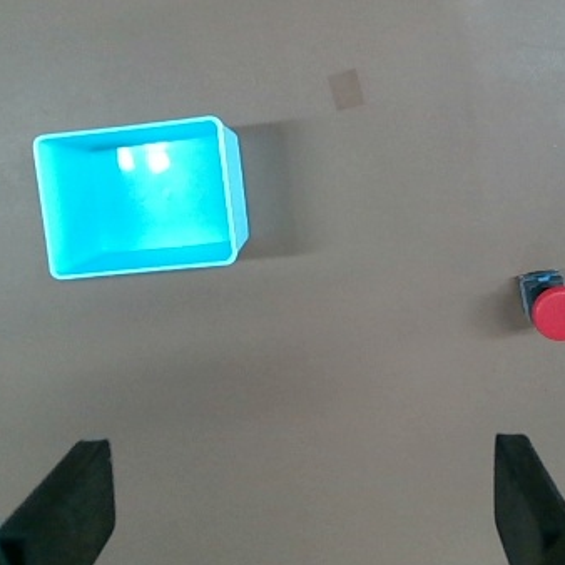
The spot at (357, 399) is 0 inches above the table.
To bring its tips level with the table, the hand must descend 15 inches.
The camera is 21 inches above the table.
